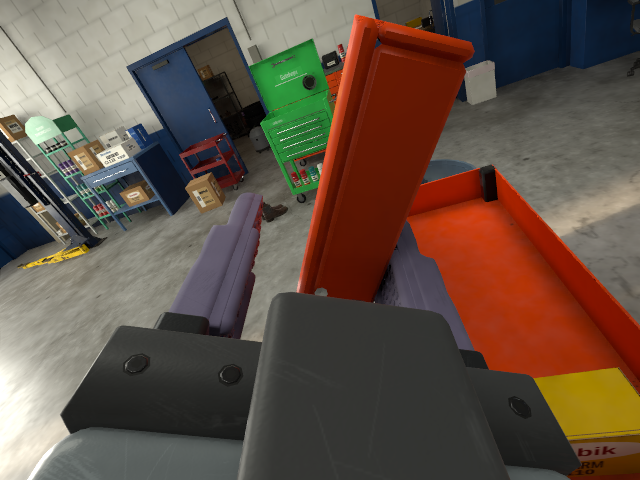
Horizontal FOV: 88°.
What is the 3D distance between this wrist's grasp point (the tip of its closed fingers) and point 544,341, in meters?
0.606

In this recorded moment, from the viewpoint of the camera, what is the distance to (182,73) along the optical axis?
4742 millimetres

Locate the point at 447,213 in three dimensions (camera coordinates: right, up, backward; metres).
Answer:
(0.382, 0.079, -0.995)

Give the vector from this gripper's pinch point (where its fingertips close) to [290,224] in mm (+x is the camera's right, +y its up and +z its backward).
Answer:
(-307, 156, -3283)

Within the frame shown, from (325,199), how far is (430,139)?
1.51 inches

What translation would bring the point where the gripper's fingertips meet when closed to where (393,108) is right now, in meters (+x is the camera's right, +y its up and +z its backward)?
(0.021, 0.033, 0.062)

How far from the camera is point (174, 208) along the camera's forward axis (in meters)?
5.233

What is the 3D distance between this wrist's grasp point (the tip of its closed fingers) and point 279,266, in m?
2.734

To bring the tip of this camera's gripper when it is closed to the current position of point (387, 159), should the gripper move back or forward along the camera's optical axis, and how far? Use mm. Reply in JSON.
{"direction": "back", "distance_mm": 53}

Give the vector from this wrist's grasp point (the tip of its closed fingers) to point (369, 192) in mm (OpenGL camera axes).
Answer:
(16, 11, 47)

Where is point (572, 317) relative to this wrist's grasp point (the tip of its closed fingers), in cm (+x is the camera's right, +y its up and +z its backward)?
(45.5, -14.5, -44.0)

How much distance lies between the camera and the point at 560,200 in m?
2.253

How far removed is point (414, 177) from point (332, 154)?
0.028 m

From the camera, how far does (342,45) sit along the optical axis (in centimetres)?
413.5

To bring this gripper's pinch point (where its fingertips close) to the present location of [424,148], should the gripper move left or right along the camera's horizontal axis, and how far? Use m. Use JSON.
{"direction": "right", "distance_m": 0.032}

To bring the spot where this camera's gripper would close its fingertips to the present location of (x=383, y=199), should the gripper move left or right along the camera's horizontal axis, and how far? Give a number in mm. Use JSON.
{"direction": "right", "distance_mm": 21}

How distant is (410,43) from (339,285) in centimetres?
8.7

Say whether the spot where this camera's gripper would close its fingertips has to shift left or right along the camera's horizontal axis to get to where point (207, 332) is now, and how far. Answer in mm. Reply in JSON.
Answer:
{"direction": "left", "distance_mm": 29}

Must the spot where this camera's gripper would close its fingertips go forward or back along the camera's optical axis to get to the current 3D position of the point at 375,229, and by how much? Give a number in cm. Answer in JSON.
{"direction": "back", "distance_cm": 3.9}

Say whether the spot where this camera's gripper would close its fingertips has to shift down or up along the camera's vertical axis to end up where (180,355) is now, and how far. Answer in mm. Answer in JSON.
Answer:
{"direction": "down", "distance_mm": 28}
